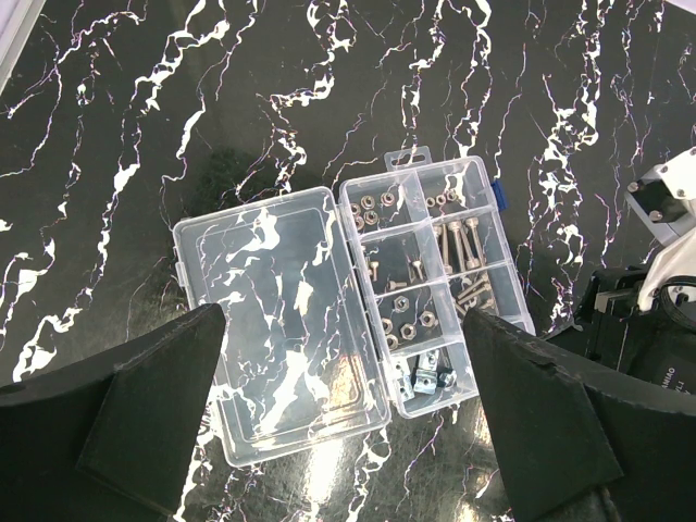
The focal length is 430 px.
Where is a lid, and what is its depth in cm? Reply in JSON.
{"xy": [298, 377], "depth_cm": 35.8}
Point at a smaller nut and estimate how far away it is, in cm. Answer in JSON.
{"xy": [407, 331], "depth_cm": 37.9}
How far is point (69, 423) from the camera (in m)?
0.068
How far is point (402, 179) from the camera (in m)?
0.378
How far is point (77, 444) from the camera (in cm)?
7.0
